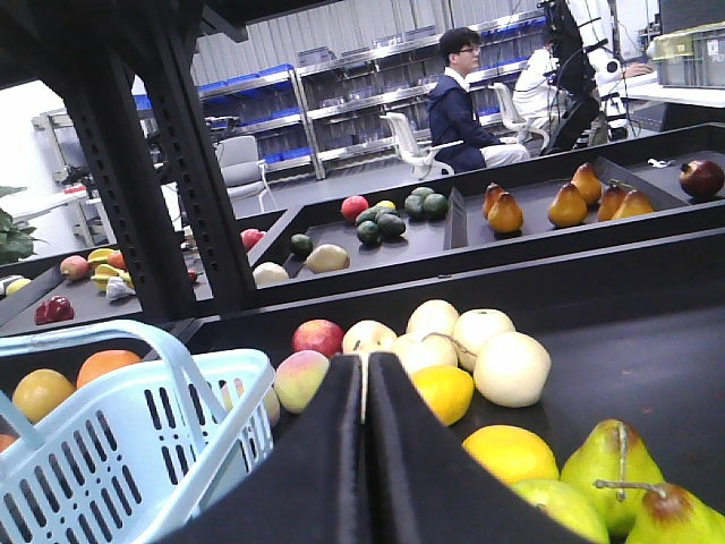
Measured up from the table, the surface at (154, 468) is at 0.05 m.
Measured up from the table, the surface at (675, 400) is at 0.00 m.
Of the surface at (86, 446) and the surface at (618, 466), the surface at (86, 446) is higher.
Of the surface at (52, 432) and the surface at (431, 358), the surface at (52, 432) is higher.
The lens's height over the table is 0.37 m.
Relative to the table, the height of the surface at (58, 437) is 0.14 m.
